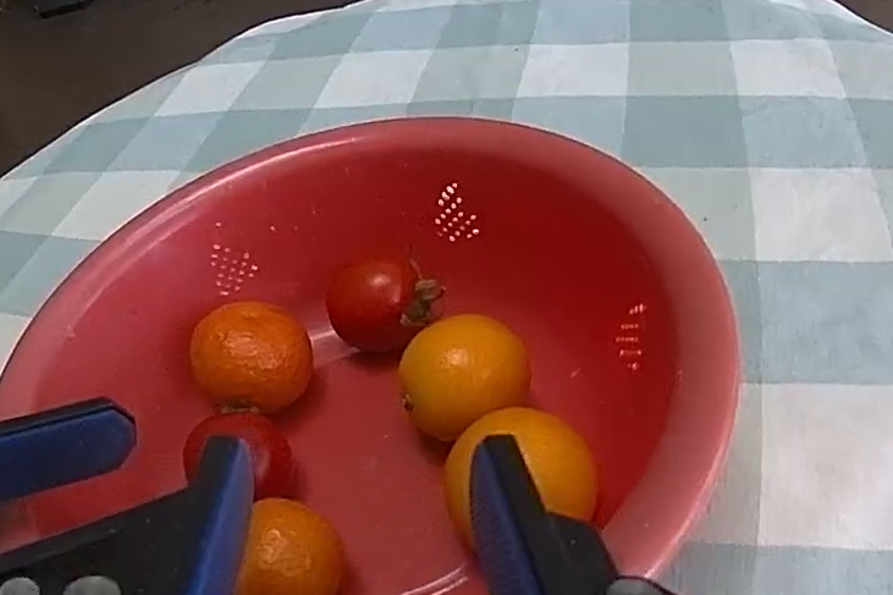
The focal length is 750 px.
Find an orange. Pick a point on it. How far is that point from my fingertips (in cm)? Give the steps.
Where the fingertips would meet: at (362, 475), depth ≈ 12.9 cm
Orange: at (463, 369), depth ≈ 19.6 cm
Ahead = object depth - fingertip depth = 19.6 - 12.9 = 6.7 cm
Right of the fingertips ≈ 2.7 cm
Down from the fingertips ≈ -1.0 cm
Total distance = √(ahead² + right² + down²) = √(6.7² + 2.7² + (-1.0)²) = 7.3 cm
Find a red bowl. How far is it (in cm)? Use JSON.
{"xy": [538, 231], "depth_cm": 22.4}
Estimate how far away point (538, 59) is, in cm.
36.6
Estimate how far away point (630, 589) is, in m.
0.077
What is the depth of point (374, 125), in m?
0.253
